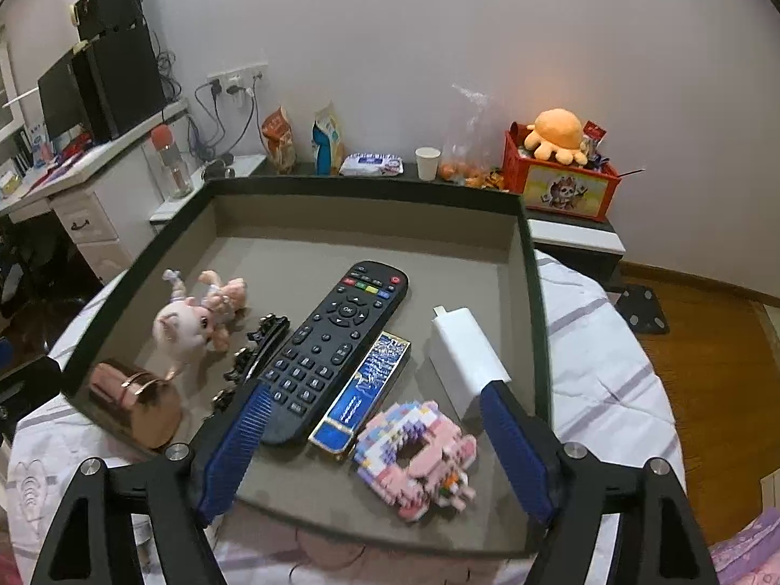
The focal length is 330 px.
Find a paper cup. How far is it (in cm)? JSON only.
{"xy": [426, 157], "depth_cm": 91.5}
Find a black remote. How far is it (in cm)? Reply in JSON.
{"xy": [318, 358], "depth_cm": 19.0}
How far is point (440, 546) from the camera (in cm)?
12.9
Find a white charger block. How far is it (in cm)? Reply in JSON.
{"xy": [461, 353], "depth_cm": 16.1}
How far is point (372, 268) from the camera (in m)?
0.244
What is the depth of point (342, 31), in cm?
74.7
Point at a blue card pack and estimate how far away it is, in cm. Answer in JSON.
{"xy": [375, 375], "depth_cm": 18.2}
